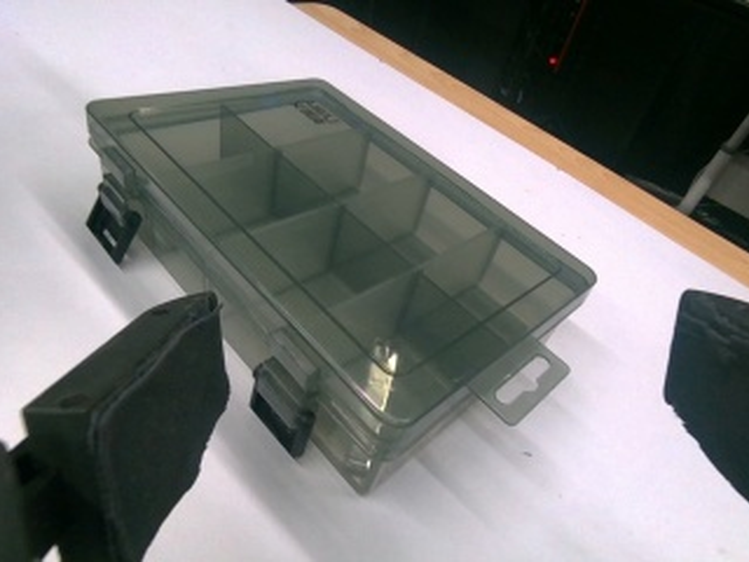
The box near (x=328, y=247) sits 23.8 centimeters from the camera.
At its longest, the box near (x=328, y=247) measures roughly 21.6 centimeters.
